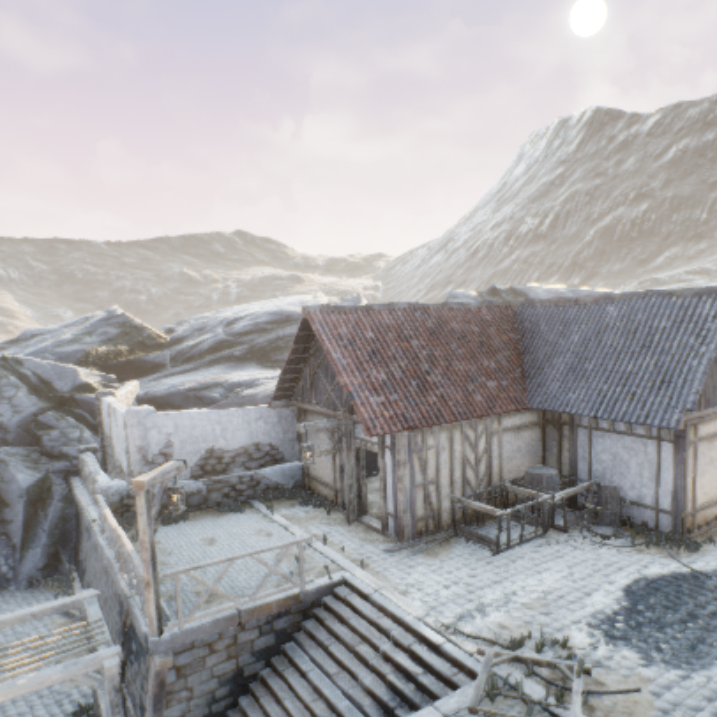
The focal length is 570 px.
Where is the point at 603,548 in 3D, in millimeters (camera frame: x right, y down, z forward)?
(5865, 4586, 12996)

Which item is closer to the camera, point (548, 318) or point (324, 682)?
point (324, 682)

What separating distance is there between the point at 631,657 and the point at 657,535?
4.98 m

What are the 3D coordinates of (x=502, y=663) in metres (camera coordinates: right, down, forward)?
(2.32, 4.93, 8.71)

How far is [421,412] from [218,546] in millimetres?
6251

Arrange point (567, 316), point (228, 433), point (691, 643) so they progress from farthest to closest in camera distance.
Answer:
point (228, 433) > point (567, 316) > point (691, 643)

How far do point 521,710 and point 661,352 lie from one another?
944 centimetres

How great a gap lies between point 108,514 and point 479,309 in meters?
12.3

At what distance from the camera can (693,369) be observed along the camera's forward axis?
41.7ft

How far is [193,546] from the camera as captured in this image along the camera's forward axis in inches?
573

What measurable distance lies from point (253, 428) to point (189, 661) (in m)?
8.49

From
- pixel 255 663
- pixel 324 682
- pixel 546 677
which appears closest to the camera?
pixel 546 677

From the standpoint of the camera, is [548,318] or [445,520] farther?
[548,318]

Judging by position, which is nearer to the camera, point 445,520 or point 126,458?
point 445,520

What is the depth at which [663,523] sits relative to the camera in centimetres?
1346

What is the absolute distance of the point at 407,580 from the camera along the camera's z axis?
11983 millimetres

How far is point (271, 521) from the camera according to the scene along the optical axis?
52.7 ft

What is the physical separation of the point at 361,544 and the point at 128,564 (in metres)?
5.36

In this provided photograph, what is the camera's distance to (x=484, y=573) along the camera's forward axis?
476 inches

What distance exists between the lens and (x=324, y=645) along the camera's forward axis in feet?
36.3

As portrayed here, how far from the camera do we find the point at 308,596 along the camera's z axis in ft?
38.8

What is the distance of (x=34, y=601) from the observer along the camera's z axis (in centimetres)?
1901

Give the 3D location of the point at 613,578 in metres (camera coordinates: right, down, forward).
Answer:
(5.43, 4.71, 11.49)
